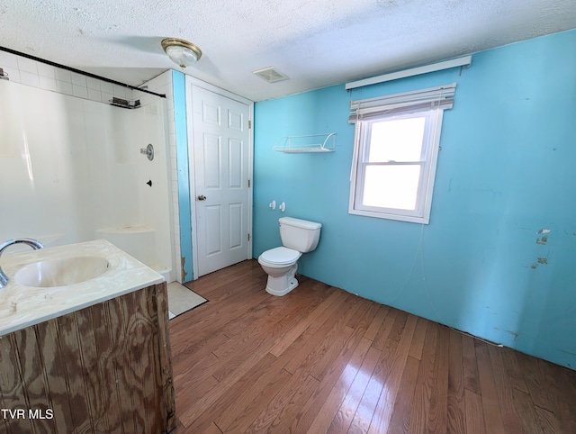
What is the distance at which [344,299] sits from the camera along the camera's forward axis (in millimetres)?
2217

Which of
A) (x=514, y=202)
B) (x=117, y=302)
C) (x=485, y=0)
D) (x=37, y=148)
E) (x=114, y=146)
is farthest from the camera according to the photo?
(x=114, y=146)

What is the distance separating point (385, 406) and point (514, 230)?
4.62 ft

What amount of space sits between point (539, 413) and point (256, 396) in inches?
58.4

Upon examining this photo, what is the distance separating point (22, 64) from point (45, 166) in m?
0.81

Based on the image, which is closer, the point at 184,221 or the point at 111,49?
the point at 111,49

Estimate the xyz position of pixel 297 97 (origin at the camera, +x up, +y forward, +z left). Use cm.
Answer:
(127, 244, -10)

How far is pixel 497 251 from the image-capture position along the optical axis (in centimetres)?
161

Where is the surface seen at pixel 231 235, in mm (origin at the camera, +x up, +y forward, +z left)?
(-230, 2857, 702)

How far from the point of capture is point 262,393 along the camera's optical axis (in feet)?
4.12

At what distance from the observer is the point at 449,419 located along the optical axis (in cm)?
115

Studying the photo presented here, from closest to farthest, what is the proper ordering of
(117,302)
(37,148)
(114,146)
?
(117,302), (37,148), (114,146)

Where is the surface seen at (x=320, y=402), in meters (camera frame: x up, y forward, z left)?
(-0.99, 1.22, -0.18)

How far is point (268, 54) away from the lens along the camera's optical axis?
1.67 m

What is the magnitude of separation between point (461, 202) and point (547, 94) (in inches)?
30.3

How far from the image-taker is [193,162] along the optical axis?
2.30 m

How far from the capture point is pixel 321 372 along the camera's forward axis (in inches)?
55.3

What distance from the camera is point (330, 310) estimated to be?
80.1 inches

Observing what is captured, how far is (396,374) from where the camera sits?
4.62 ft

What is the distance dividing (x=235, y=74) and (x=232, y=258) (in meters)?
2.03

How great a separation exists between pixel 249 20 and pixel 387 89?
1215 millimetres

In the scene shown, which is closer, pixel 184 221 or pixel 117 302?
pixel 117 302

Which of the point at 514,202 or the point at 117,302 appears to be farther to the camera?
the point at 514,202
